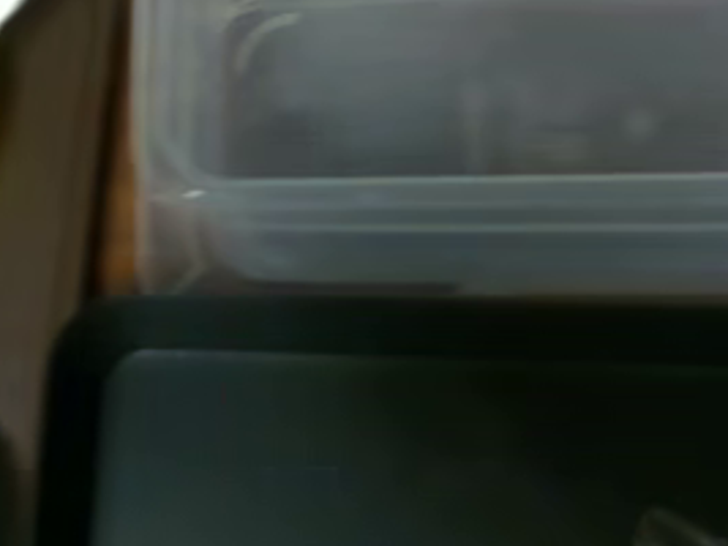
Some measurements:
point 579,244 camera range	10 inches
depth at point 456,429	12 inches
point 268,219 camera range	9 inches
